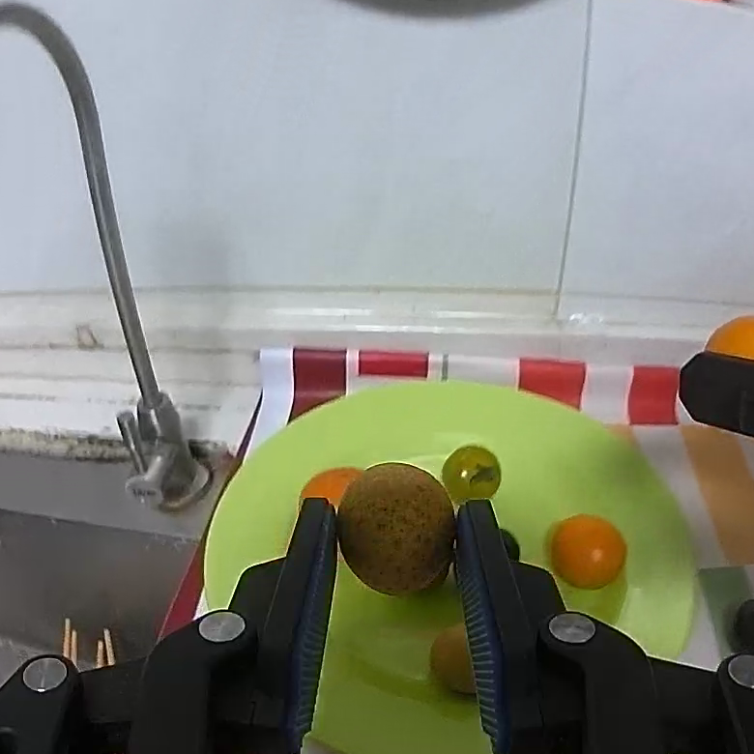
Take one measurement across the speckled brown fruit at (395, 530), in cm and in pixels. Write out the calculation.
Physical size ≈ 2.9 cm
Edges: (395, 463), (395, 594)
Apparent size = 594 − 463 = 131 px
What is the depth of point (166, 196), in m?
0.32
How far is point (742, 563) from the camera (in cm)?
25.3
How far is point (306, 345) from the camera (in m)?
0.36
